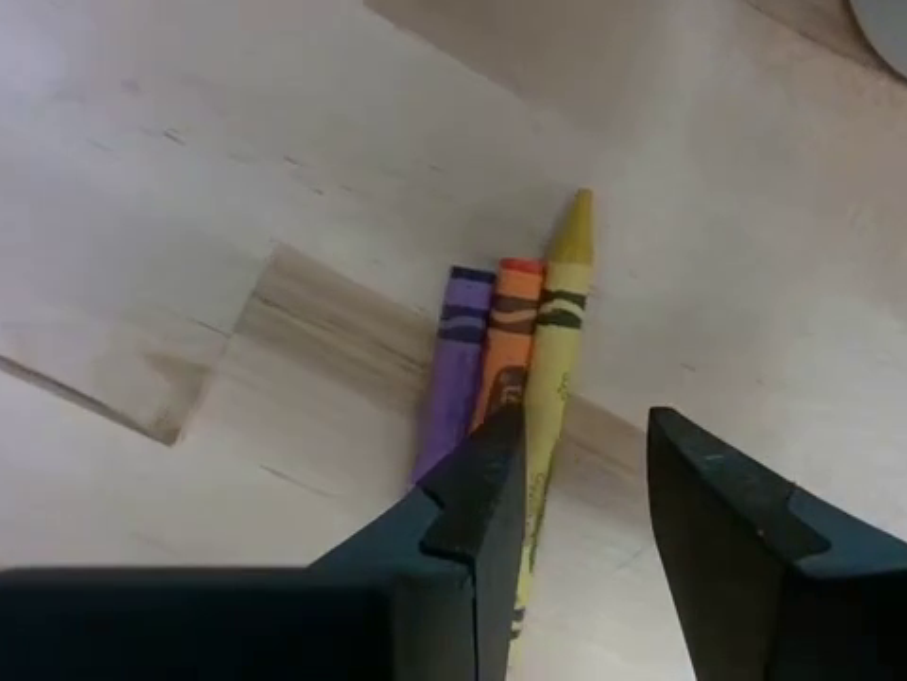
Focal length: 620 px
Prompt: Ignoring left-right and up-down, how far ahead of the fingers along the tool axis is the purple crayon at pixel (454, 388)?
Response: 0.6 centimetres

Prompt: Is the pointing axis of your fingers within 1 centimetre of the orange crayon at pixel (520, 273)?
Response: no

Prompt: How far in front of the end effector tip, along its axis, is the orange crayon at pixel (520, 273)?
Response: 1.0 centimetres

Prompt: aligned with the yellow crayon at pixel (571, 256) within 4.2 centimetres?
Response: yes

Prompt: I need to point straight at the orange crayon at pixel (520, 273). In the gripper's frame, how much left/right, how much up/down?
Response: left 1.4 centimetres, up 2.8 centimetres

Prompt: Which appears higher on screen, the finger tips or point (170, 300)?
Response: point (170, 300)

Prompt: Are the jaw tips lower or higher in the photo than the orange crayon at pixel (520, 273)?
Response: lower

